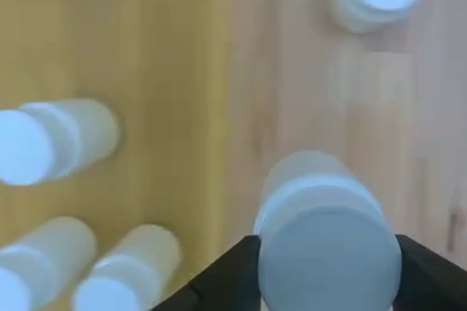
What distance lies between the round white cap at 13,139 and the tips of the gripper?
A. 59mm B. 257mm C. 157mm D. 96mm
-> C.
